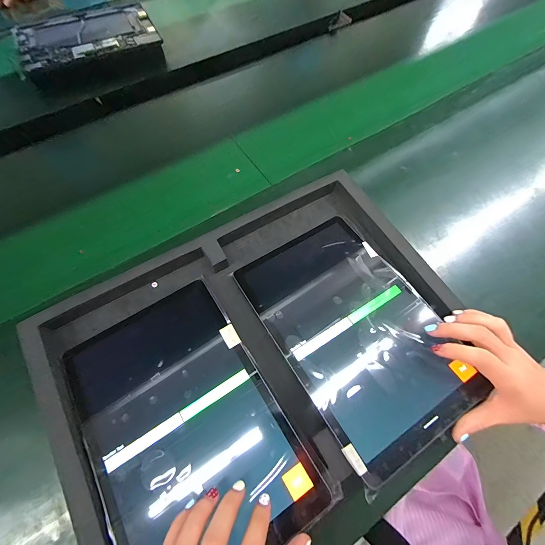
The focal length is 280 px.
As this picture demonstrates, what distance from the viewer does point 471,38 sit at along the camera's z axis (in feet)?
2.043

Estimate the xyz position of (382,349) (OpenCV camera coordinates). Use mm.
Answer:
(115, 81, 298)

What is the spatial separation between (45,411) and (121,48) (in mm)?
605

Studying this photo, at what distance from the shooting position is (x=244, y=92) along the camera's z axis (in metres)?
0.611

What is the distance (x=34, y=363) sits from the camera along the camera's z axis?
274 millimetres

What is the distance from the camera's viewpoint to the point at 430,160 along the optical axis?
474 millimetres

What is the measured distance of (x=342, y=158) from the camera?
0.453 meters

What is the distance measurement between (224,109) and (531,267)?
0.608 metres

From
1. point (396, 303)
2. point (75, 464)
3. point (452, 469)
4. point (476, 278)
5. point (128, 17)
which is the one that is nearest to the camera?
point (75, 464)

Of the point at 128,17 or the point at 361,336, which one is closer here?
the point at 361,336

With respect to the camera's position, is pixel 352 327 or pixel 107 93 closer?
pixel 352 327

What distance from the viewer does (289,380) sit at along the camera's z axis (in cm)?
29.0

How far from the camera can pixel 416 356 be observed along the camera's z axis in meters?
0.293

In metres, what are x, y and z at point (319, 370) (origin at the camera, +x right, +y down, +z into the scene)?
(0.048, 0.100, 0.290)

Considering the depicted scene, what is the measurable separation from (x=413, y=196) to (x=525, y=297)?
0.658 feet

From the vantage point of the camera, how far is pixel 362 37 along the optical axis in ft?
2.117

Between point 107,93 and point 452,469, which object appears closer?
point 452,469

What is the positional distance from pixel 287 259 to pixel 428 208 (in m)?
0.249

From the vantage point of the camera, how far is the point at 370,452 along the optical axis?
25.7cm

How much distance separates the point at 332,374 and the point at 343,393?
2.0 centimetres

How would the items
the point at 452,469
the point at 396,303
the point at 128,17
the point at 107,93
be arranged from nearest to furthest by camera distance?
the point at 396,303 → the point at 452,469 → the point at 107,93 → the point at 128,17

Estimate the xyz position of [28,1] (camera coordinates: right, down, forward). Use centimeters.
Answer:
(-52.8, -58.6, 61.3)

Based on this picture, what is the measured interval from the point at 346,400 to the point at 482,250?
304mm
